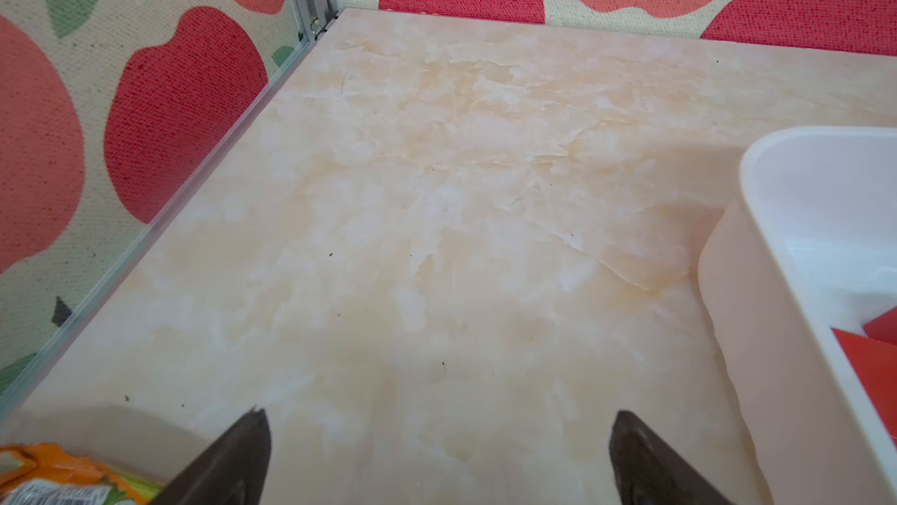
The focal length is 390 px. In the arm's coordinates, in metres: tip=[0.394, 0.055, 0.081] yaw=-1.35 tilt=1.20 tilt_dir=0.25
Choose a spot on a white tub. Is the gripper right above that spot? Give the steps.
White tub: pixel (857, 226)
Spot straight below the gripper: (445, 485)
Error right in the image ≈ 0.210 m
Error up in the image ≈ 0.097 m
Image right, in the arm's axes = (cos(yaw), sin(yaw)) = (cos(-1.35), sin(-1.35)) = (0.219, -0.976)
Image up, in the arm's axes = (-sin(yaw), cos(yaw)) = (0.976, 0.219)
Move = error right × image right + error up × image up = 0.210 × (0.219, -0.976) + 0.097 × (0.976, 0.219) = (0.141, -0.184) m
Goal = tip + move = (0.394, 0.055) + (0.141, -0.184) = (0.535, -0.129) m
Distance to move = √(0.141² + (-0.184)²) = 0.232 m
Lined up (within 0.02 m)? 0.232 ≥ 0.02, so no
